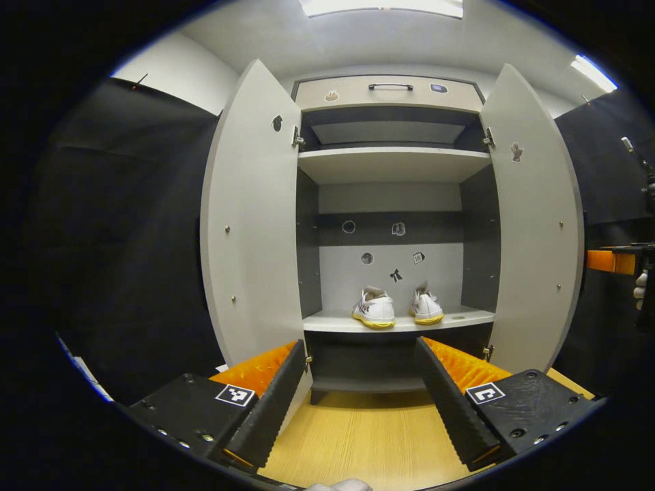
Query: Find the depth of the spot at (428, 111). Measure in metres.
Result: The depth is 0.423 m.
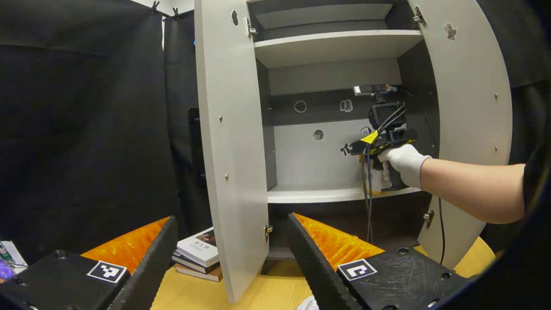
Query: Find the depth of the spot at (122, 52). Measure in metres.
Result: The depth is 0.702 m.
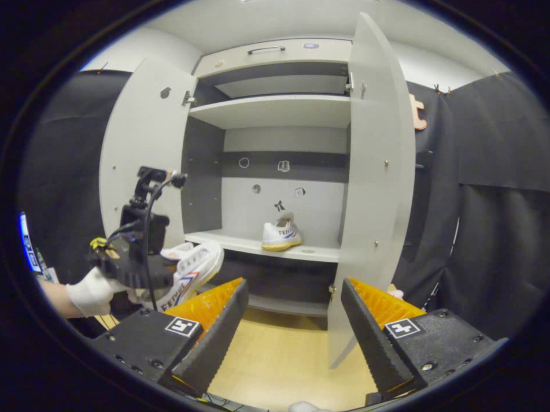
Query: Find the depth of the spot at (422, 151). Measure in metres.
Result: The depth is 0.710 m.
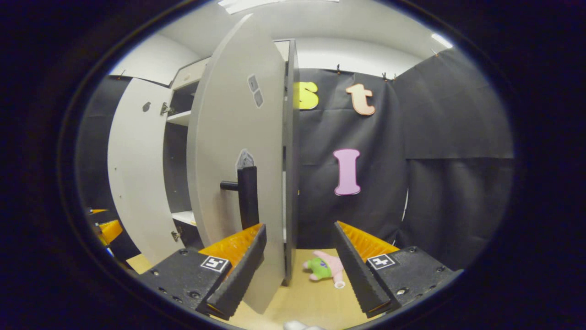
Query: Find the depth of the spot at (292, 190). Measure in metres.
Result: The depth is 0.359 m.
